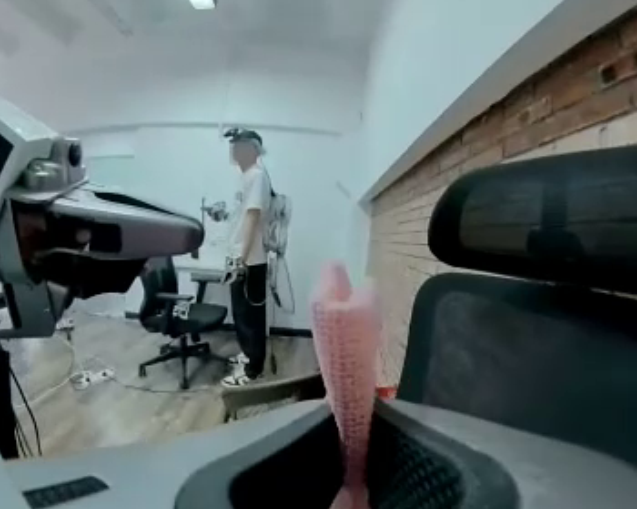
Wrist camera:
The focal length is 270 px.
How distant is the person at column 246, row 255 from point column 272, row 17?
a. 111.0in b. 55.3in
a
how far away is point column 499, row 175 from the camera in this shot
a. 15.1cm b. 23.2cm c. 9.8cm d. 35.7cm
d
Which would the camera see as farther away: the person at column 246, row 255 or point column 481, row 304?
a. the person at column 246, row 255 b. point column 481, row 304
a
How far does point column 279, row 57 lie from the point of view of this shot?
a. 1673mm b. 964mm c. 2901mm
c
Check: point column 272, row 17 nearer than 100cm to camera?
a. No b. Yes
a
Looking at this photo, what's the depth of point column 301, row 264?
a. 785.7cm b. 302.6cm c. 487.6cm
b
